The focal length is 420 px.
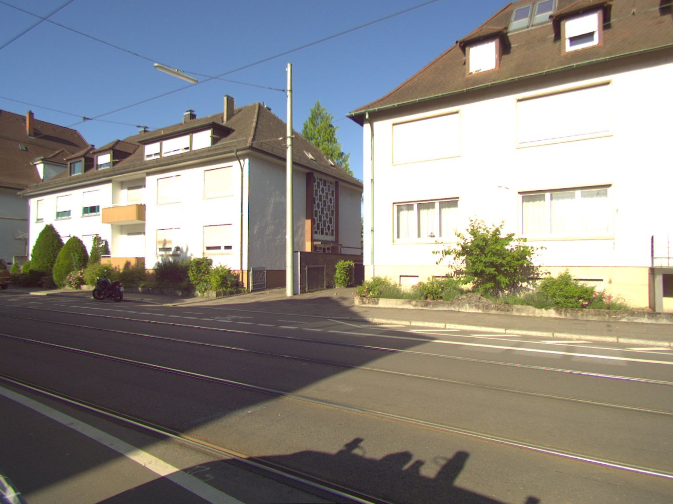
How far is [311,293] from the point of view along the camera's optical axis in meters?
19.8

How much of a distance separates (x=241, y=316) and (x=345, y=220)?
16903 millimetres

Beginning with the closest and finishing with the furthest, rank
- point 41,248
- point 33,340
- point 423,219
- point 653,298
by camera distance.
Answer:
point 33,340 < point 653,298 < point 423,219 < point 41,248

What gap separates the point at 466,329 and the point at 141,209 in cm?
2076

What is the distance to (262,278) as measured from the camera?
2153 centimetres

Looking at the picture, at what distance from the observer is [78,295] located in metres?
22.8

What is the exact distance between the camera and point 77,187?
2807 cm

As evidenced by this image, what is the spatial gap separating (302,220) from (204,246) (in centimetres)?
591

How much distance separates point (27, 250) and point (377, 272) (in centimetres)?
3035

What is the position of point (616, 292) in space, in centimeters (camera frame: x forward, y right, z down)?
(1314, 837, 117)

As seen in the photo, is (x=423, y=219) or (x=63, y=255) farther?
(x=63, y=255)

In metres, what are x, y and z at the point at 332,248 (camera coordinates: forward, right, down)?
(27.48, -0.30, -0.22)

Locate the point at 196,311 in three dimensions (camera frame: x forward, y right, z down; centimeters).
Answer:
(1573, -535, 220)

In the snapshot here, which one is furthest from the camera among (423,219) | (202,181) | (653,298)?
(202,181)

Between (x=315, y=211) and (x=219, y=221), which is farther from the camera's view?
(x=315, y=211)

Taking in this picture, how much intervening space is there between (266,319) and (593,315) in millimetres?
9128

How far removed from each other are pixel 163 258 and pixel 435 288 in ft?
52.9

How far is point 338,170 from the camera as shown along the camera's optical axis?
3070 cm

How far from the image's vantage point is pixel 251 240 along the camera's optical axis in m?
20.9

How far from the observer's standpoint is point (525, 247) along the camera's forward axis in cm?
1312

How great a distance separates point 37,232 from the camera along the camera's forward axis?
31481mm

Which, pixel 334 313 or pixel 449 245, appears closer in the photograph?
pixel 334 313

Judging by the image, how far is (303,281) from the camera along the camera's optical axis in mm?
19262
